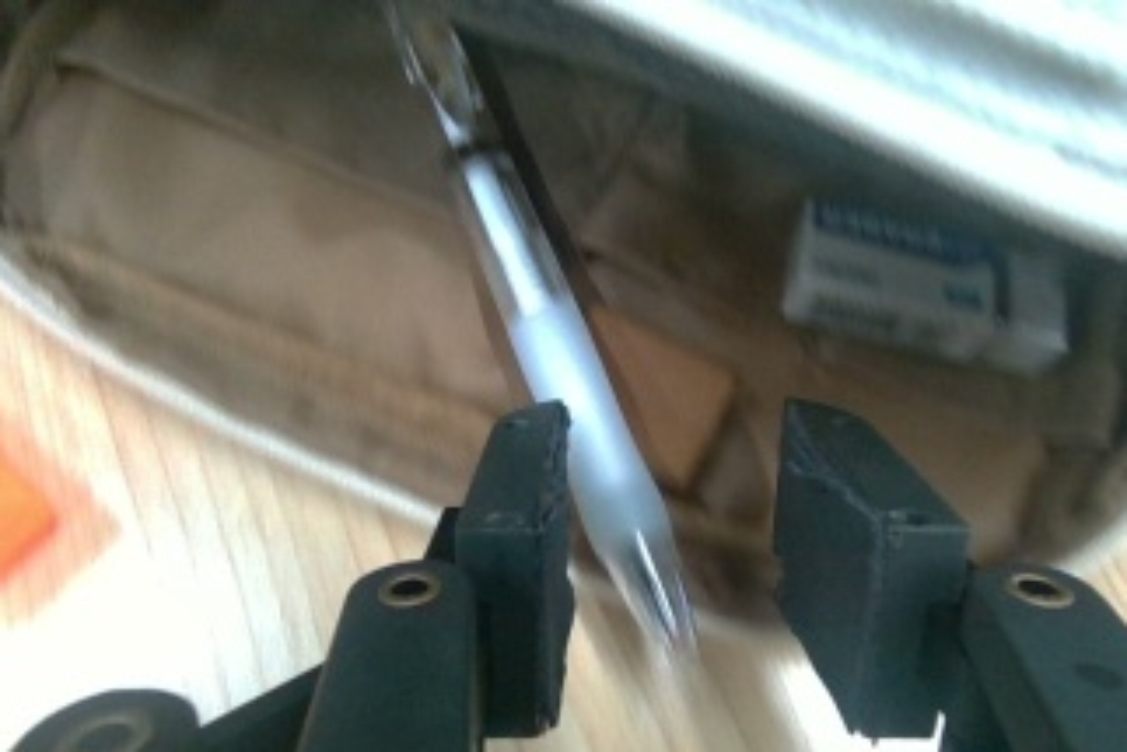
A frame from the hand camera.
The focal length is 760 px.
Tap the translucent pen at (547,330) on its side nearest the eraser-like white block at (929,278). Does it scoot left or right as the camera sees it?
left
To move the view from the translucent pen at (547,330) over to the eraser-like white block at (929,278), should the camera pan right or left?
right
